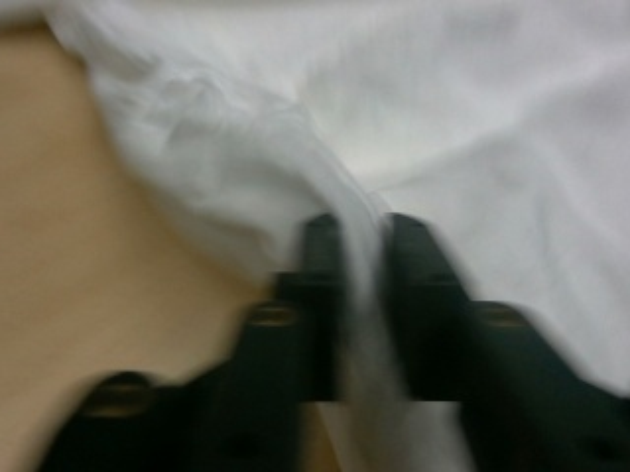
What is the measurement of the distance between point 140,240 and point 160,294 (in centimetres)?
3.6

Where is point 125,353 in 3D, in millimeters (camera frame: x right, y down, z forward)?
(-85, 53, 193)

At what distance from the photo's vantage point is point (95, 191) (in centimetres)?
24.8

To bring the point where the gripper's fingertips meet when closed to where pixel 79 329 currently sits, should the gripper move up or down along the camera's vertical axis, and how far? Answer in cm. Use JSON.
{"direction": "down", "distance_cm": 3.6}

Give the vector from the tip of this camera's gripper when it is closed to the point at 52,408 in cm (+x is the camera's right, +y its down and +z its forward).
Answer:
(-12.2, 6.5, 6.6)

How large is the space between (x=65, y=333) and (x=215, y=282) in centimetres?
7.1

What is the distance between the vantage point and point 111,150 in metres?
0.267

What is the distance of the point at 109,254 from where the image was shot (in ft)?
0.730

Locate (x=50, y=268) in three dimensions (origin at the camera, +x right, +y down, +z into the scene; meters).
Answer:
(-0.135, 0.017, 0.219)

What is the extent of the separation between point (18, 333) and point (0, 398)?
0.096 feet

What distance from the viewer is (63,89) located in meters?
0.307

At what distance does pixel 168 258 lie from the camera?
0.220 metres

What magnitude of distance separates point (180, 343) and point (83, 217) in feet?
0.323

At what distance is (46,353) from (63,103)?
186mm

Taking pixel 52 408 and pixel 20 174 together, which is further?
pixel 20 174

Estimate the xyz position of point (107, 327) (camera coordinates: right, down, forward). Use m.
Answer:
(-0.096, 0.043, 0.200)

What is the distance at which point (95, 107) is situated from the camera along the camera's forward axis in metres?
0.293

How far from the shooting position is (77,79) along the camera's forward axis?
0.313 metres

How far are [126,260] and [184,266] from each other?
3.0 cm

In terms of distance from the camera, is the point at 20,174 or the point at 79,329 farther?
the point at 20,174

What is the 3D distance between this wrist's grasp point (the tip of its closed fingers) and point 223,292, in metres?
0.112

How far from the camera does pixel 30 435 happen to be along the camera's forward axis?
173 millimetres

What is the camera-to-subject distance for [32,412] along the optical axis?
0.179 metres
